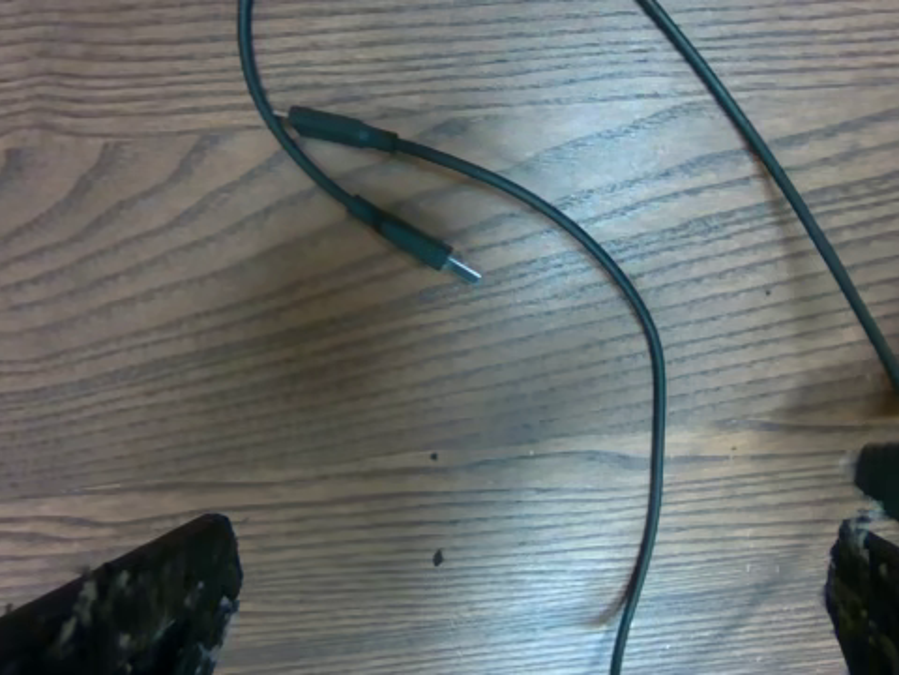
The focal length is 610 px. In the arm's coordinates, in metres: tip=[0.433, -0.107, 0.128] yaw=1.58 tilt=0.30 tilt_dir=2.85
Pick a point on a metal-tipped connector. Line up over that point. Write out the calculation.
Metal-tipped connector: pixel (454, 265)
Spot straight below the gripper: (506, 369)
Offset right in the picture ≈ -0.018 m
Offset up in the picture ≈ 0.039 m
Picture right, in the arm's axes = (cos(yaw), sin(yaw)) = (cos(1.58), sin(1.58)) = (-0.009, 1.000)
Picture up, in the arm's axes = (-sin(yaw), cos(yaw)) = (-1.000, -0.009)
Move = offset right · picture right + offset up · picture up = -0.018 · (-0.009, 1.000) + 0.039 · (-1.000, -0.009) = (-0.039, -0.018) m
New position = tip + move = (0.433, -0.107) + (-0.039, -0.018) = (0.394, -0.125) m
Length of the move = √((-0.039)² + (-0.018)²) = 0.043 m
Lined up before the move (within 0.02 m)? 0.043 ≥ 0.02, so no
